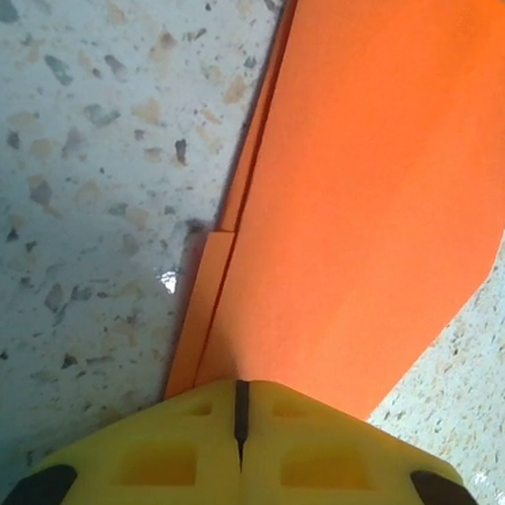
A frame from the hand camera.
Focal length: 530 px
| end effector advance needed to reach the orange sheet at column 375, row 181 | 28 millimeters |
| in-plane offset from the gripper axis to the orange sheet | 26 millimeters right; 32 millimeters up |
